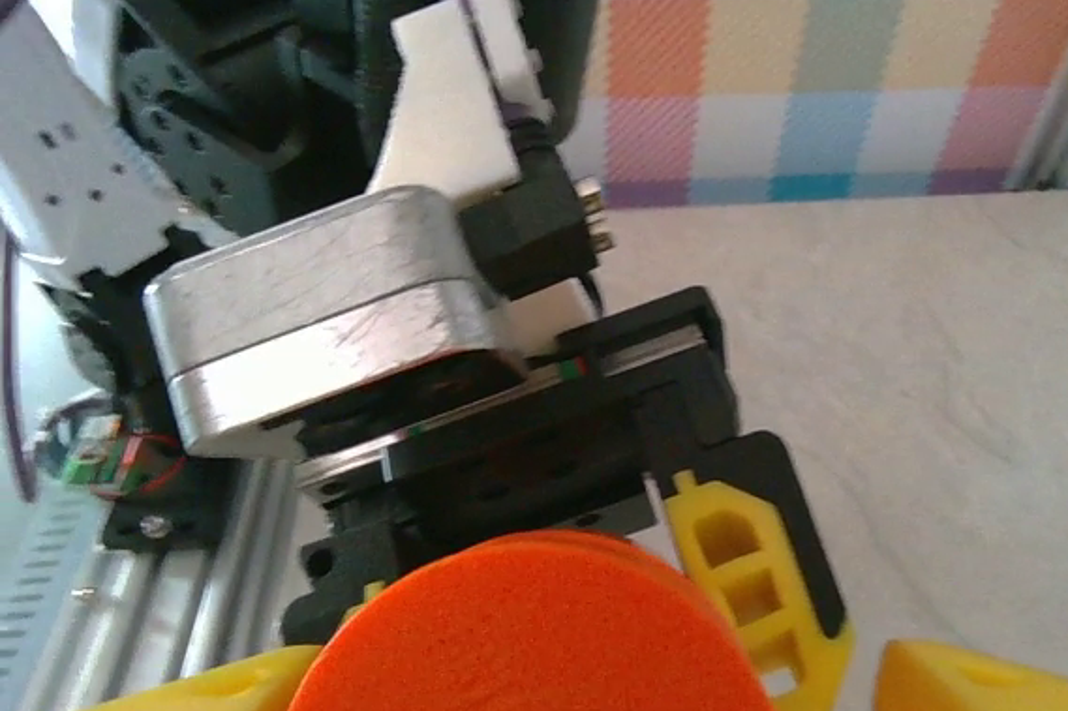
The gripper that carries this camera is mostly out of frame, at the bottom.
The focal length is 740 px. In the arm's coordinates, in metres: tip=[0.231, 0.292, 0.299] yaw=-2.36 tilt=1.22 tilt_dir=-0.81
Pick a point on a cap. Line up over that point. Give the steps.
Cap: pixel (537, 706)
Going straight down, the gripper lands at: (603, 685)
Gap right in the image ≈ -0.008 m
Gap up in the image ≈ -0.012 m
Image right, in the arm's axes = (cos(yaw), sin(yaw)) = (cos(-2.36), sin(-2.36)) = (-0.710, -0.704)
Image up, in the arm's axes = (-sin(yaw), cos(yaw)) = (0.704, -0.710)
Move = gap right × image right + gap up × image up = -0.008 × (-0.710, -0.704) + (-0.012) × (0.704, -0.710) = (-0.003, 0.014) m
New position = tip + move = (0.231, 0.292) + (-0.003, 0.014) = (0.228, 0.306) m
Length of the move = √((-0.003)² + 0.014²) = 0.014 m
Lined up already (within 0.02 m)? 0.014 < 0.02, so yes
